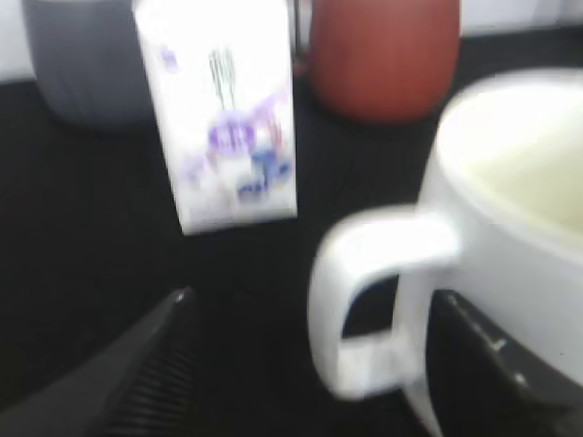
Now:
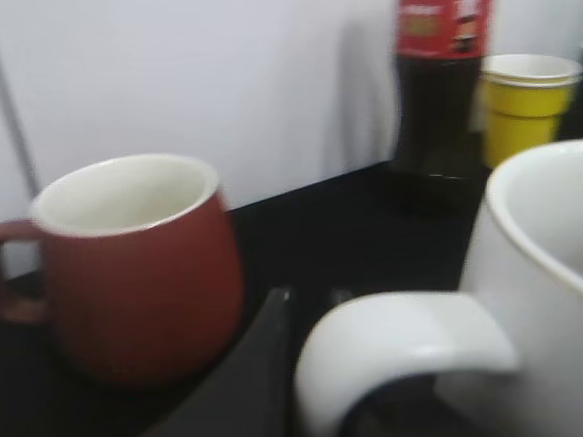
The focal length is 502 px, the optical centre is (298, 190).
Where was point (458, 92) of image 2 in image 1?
out of view
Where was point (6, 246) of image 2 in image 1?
hidden
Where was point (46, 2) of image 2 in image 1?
out of view
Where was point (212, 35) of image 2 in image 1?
out of view
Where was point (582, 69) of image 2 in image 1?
out of view
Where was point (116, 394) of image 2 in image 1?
[350, 122]
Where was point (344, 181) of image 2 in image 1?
[558, 25]
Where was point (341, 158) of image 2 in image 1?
[561, 1]
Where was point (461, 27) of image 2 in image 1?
out of view
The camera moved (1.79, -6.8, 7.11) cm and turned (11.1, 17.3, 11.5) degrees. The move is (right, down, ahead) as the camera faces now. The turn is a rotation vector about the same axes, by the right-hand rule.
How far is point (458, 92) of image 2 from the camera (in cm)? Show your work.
Same point in image 1: out of view, so can't triangulate
Depth by eye ≈ 32.3 cm
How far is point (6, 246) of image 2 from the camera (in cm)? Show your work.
Same point in image 1: hidden, so can't triangulate
Depth by eye ≈ 30.2 cm
